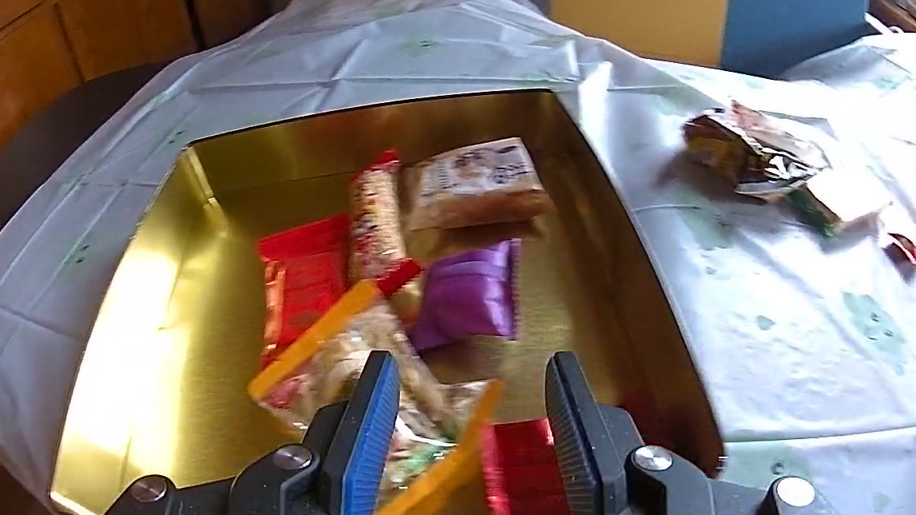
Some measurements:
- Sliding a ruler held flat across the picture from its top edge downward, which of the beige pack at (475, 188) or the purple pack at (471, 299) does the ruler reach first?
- The beige pack
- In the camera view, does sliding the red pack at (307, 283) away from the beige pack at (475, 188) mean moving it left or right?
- Left
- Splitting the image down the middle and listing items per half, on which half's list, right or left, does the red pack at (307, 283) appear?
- Left
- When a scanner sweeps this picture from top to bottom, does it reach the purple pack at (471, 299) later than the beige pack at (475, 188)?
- Yes
